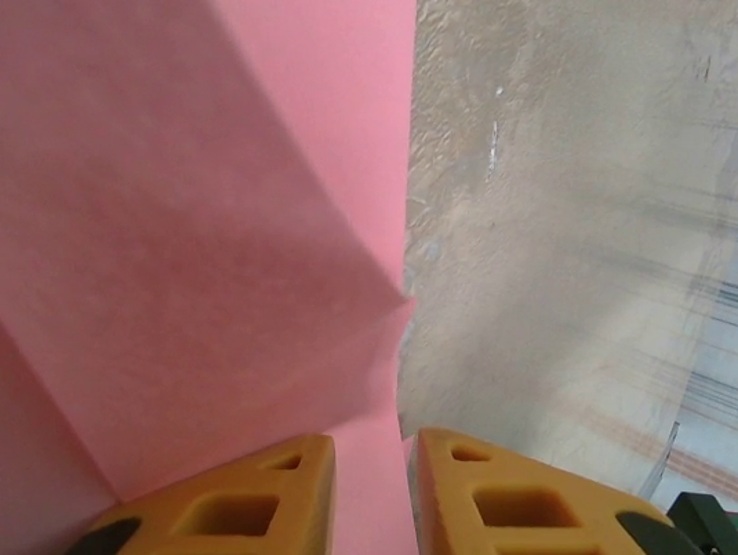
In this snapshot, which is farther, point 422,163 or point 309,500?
point 422,163

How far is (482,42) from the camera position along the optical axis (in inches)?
3.78

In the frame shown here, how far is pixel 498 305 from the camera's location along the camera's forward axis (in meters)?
0.14

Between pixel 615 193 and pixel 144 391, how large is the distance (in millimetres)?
170

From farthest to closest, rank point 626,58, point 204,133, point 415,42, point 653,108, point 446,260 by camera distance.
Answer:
point 653,108
point 626,58
point 446,260
point 415,42
point 204,133

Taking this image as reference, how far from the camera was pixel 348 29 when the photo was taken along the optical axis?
7.2 centimetres

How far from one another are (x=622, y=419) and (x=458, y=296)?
272mm

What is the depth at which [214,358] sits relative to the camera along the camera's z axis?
74 millimetres

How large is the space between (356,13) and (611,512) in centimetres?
7.1

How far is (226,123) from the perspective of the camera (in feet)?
0.21

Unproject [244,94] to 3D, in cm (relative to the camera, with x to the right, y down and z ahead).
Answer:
(-1.5, -2.2, 6.4)

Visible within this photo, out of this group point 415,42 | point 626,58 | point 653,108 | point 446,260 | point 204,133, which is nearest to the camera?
point 204,133

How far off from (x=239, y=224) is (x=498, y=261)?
0.08 meters

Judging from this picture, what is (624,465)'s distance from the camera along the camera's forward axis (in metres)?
0.41

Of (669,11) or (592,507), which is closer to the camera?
(592,507)

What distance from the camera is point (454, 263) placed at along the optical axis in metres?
0.12

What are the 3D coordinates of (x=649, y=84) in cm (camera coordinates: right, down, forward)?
(9.4, -6.5, 17.7)

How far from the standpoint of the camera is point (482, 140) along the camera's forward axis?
10.7 cm

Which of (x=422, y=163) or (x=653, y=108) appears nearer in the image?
(x=422, y=163)

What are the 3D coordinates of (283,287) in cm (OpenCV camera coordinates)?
(-1.3, 0.1, 7.9)

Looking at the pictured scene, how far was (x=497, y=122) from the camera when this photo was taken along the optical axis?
109mm

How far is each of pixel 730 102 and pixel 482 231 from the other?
26.3 cm
